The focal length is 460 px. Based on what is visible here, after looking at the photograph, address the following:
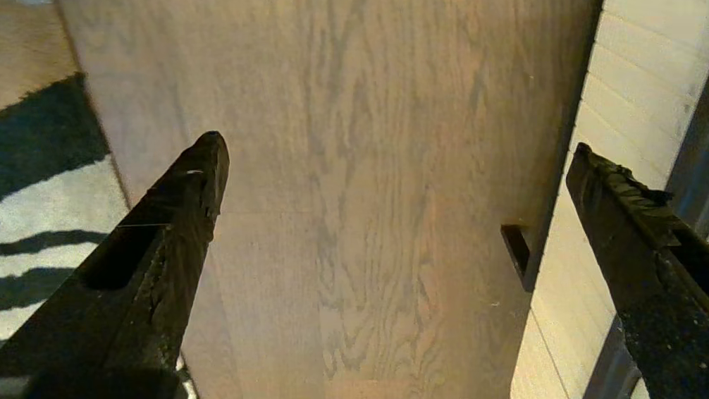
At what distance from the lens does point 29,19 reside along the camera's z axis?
41.2cm

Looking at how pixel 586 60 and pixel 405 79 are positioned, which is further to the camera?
pixel 405 79

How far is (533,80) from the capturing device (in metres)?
0.448

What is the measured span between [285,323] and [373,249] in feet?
0.571

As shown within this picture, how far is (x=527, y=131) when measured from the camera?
18.86 inches

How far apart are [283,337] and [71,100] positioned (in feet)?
1.303

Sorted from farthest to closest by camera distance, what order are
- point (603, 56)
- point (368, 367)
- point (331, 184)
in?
point (368, 367) > point (331, 184) > point (603, 56)

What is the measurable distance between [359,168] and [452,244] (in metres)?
0.158

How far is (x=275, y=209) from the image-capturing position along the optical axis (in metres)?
0.528

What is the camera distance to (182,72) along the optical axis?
441mm

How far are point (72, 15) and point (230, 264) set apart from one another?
31.6 centimetres

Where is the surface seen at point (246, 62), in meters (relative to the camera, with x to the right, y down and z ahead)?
(-0.105, -0.133, 0.435)

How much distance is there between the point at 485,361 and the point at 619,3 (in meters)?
0.544

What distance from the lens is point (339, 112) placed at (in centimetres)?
46.5

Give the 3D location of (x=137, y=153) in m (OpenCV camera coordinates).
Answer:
(-0.234, -0.050, 0.488)

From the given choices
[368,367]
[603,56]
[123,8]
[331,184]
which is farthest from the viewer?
[368,367]

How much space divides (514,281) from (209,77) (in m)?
0.445

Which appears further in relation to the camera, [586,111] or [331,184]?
[331,184]

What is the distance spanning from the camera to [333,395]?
72.1cm

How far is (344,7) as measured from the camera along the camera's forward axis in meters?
0.409

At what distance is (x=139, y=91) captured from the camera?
45.1 cm

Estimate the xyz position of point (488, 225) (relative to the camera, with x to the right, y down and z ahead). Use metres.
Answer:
(0.161, 0.030, 0.545)

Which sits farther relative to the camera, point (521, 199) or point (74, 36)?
point (521, 199)
